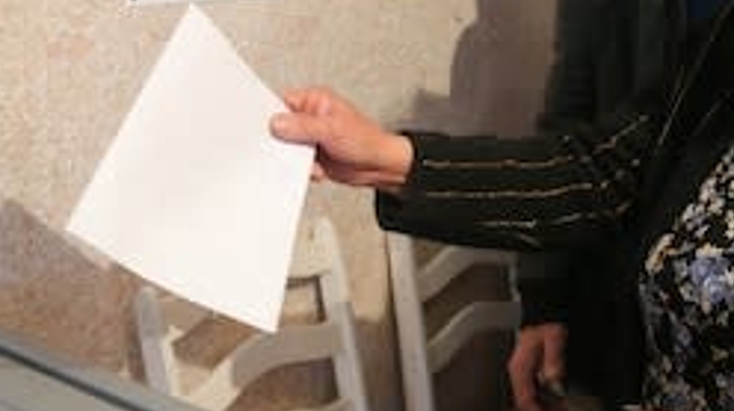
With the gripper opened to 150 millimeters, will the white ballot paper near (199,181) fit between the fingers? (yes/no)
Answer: No
